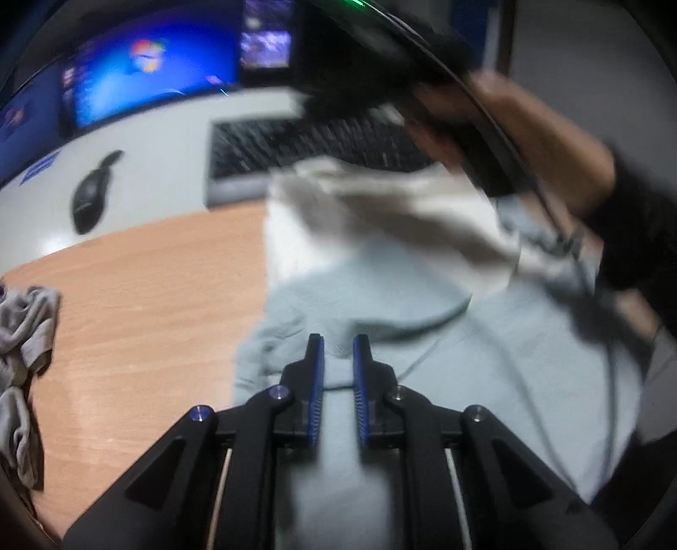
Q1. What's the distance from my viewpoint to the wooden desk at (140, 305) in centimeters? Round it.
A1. 15 cm.

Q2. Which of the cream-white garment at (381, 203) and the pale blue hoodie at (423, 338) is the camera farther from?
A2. The cream-white garment.

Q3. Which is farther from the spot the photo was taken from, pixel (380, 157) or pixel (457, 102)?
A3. Pixel (380, 157).

